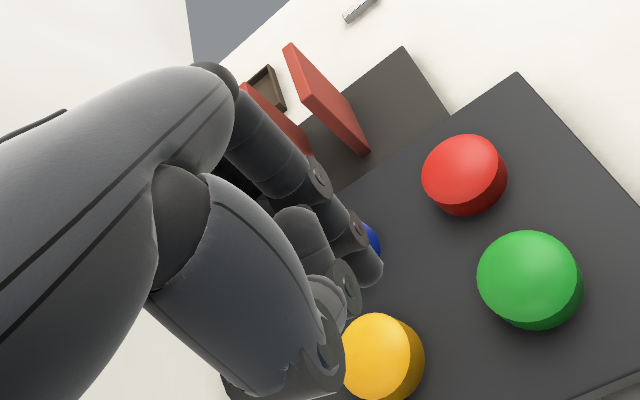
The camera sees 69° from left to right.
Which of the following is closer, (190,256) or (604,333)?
(190,256)

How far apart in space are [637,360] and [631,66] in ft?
0.719

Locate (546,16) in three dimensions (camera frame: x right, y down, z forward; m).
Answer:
(0.198, -0.161, 0.411)

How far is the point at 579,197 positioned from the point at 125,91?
287mm

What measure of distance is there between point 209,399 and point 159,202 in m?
0.366

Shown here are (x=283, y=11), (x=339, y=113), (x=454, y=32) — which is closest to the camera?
(x=339, y=113)

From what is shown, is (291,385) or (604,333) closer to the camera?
(291,385)

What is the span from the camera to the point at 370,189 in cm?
40.1

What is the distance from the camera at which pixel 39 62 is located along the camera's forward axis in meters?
0.466

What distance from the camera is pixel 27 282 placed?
57 millimetres

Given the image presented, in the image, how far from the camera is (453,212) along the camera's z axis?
33.9 centimetres

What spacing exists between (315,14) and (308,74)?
0.268 meters

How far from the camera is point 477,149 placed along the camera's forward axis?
324 millimetres

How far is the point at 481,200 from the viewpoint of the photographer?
0.320 m

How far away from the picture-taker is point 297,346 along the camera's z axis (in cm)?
10.1

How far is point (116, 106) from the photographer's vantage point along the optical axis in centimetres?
9.0

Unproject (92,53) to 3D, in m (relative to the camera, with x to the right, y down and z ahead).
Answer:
(-0.267, -0.172, 0.551)

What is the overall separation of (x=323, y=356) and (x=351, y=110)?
1.275 ft

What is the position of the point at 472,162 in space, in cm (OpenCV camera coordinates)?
(10.5, -2.6, 32.2)

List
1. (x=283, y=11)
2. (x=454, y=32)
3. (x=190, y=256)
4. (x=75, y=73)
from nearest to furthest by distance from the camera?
(x=190, y=256) → (x=454, y=32) → (x=75, y=73) → (x=283, y=11)

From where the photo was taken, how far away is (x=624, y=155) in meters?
0.325

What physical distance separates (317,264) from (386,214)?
0.248 meters
